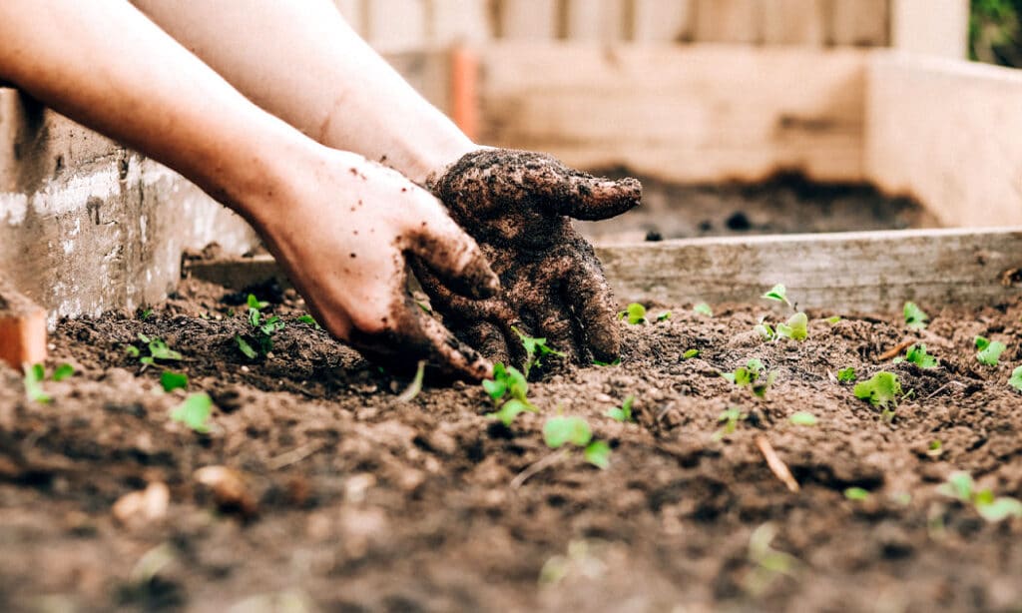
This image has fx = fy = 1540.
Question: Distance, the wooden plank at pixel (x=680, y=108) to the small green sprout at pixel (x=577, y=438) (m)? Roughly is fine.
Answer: approximately 1.7 m

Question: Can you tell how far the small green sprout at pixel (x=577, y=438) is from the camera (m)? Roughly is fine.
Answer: approximately 1.1 m

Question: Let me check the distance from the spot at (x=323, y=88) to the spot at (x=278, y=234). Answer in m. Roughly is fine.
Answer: approximately 0.2 m

